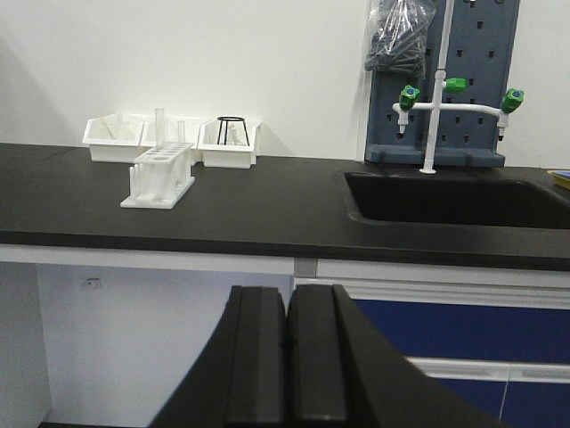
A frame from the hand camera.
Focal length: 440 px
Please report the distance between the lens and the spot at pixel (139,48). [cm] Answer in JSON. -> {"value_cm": 137}
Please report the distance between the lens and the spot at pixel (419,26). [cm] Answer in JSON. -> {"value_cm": 125}
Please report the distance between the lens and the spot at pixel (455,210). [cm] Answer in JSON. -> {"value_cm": 124}
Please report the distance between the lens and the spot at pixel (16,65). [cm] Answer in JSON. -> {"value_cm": 139}
